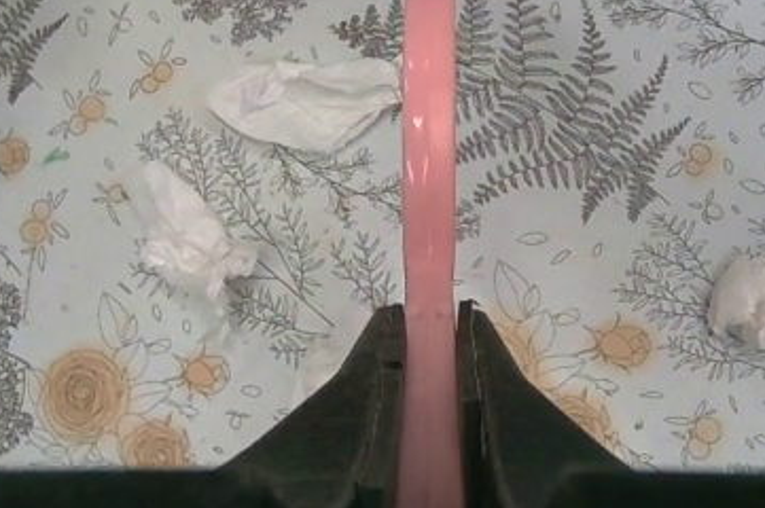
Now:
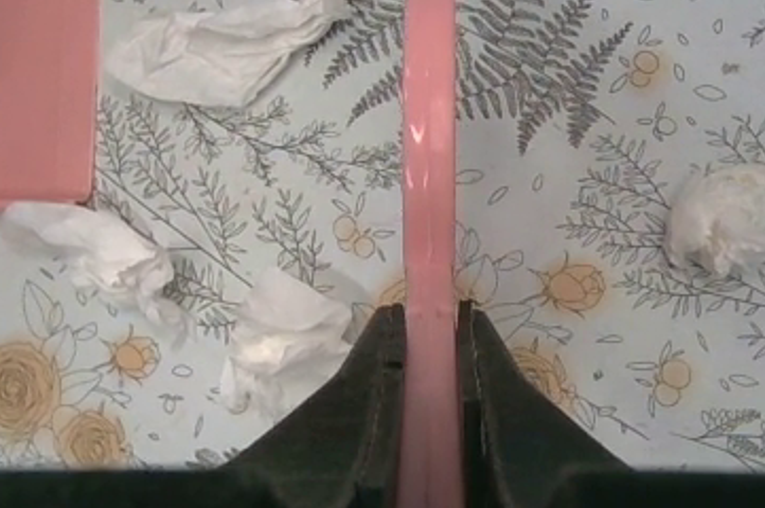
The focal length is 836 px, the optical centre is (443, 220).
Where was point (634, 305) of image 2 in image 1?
[675, 367]
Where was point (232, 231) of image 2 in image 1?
[309, 266]
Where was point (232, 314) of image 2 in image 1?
[303, 342]
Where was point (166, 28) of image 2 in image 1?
[266, 74]
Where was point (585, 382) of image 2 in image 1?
[627, 431]
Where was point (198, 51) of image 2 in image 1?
[292, 98]
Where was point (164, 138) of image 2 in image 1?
[251, 173]
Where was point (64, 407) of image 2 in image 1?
[131, 415]
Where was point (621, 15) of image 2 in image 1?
[681, 110]
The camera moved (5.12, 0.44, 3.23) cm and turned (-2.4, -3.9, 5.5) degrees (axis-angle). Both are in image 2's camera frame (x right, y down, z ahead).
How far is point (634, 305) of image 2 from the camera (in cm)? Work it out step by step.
Same point in image 1: (675, 367)
Lens distortion: small
Corrected for the turn = (675, 367) rotated by (2.4, 3.9, -5.5) degrees = (748, 308)
Shift in x = 748 - 634 = 114 px
Pixels from centre = 748 - 443 = 305 px
Depth = (focal length · move right - pixels from centre · move ahead) / shift = (836 · 5.12 - 305 · 3.23) / 114 = (4280.32 - 985.15) / 114 = 3295.17 / 114 = 28.9 cm
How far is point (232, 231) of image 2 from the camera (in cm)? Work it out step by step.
Same point in image 1: (309, 266)
Lens distortion: small
Corrected for the turn = (309, 266) rotated by (2.4, 3.9, -5.5) degrees = (370, 241)
Shift in x = 370 - 232 = 138 px
Pixels from centre = 370 - 443 = -73 px
Depth = (focal length · move right - pixels from centre · move ahead) / shift = (836 · 5.12 - (-73) · 3.23) / 138 = (4280.32 - (-235.79)) / 138 = 4516.11 / 138 = 32.7 cm
